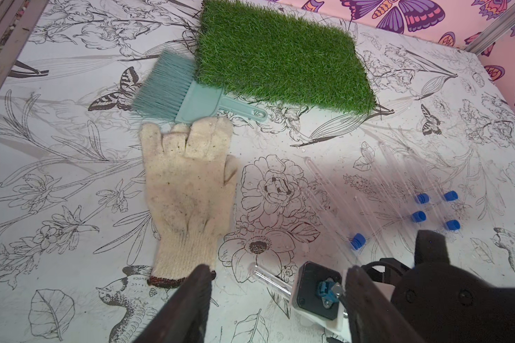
Q1. State the distance between the gripper fingertips and the cream knit glove at (190,169).
A1. 24.7 cm.

